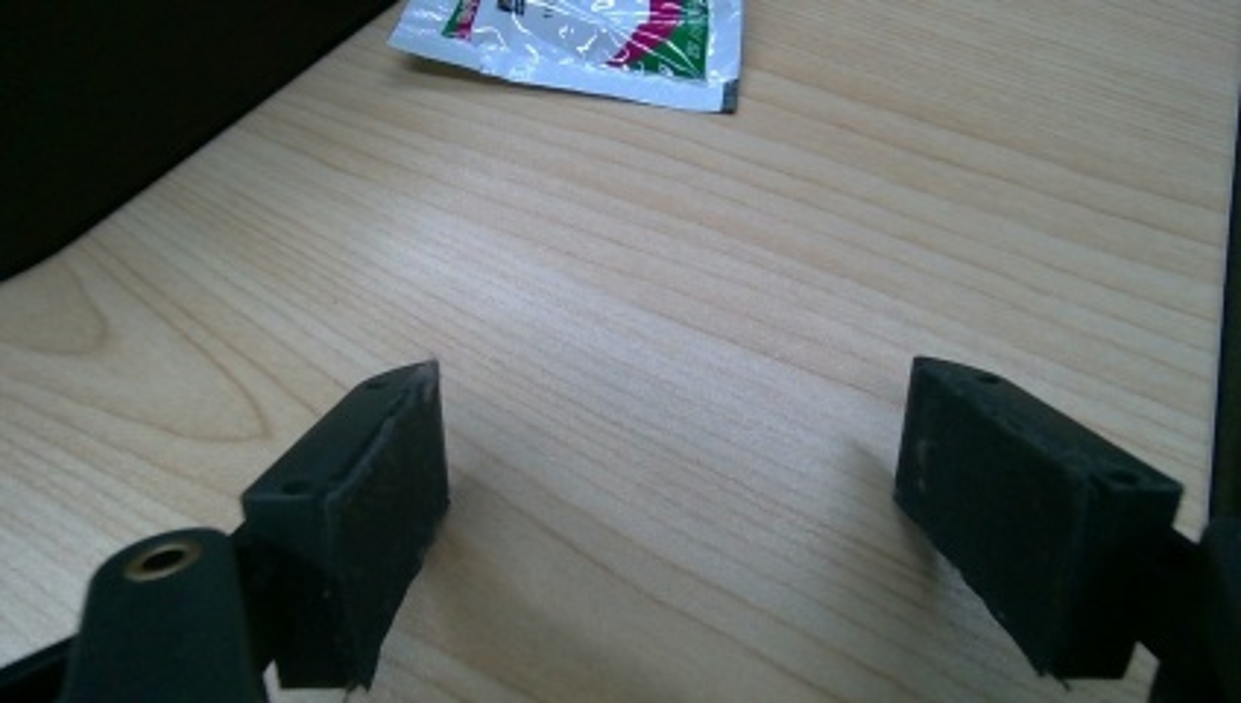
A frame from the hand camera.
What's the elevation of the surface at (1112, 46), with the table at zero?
around 0.000 metres
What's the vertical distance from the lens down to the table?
around 0.102 metres
